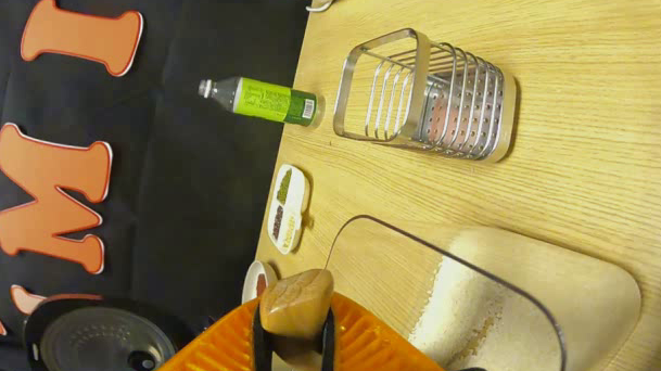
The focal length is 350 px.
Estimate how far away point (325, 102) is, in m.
0.57
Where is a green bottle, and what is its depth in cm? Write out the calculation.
Pixel: (259, 99)
Edge pixels: (198, 87), (316, 111)
Span in pixels = sqrt((316 - 198)^2 + (111 - 87)^2) = 120 px
Real span: about 19.1 cm
Depth = focal length * real span / span in pixels = 350 * 19.1 / 120 = 55.7 cm
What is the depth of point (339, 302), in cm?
11.7
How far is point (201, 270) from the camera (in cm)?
80.8
